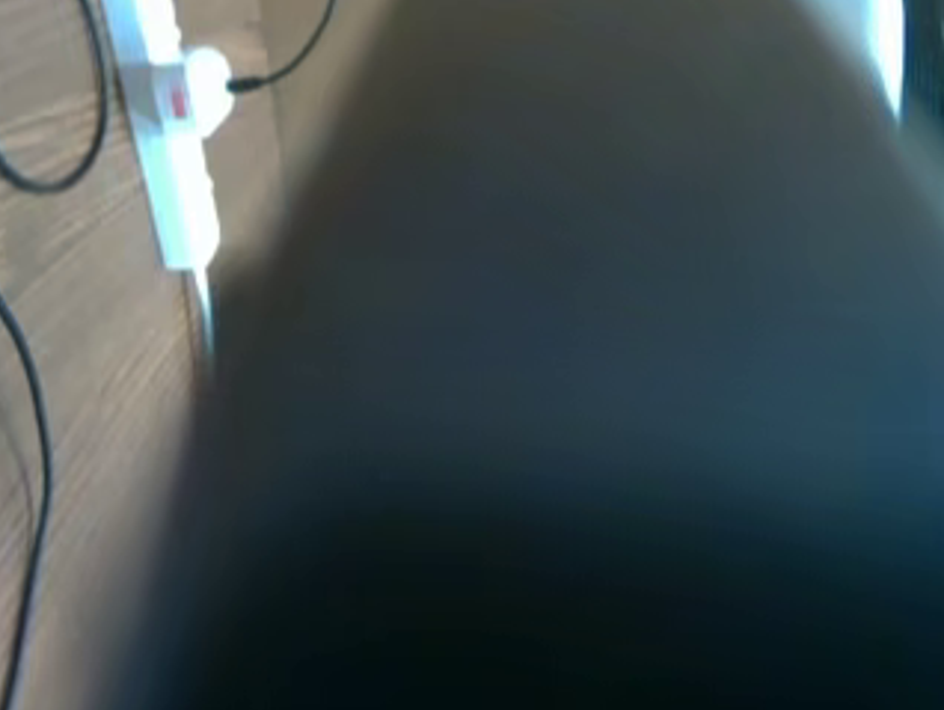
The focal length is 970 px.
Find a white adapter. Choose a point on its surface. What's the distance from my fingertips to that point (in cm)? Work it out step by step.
Where the fingertips would meet: pixel (473, 614), depth ≈ 9.5 cm
White adapter: pixel (173, 81), depth ≈ 61.1 cm
Ahead = object depth − fingertip depth = 61.1 − 9.5 = 51.6 cm
Right of the fingertips ≈ -19.5 cm
Down from the fingertips ≈ -15.5 cm
Total distance = √(ahead² + right² + down²) = √(51.6² + (-19.5)² + (-15.5)²) = 57.3 cm
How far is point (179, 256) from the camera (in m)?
0.68
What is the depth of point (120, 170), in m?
0.61
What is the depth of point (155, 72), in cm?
61.1
